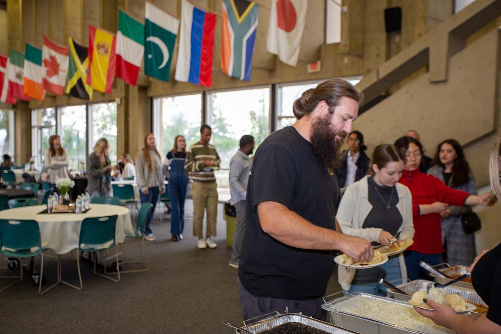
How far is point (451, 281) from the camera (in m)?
2.703
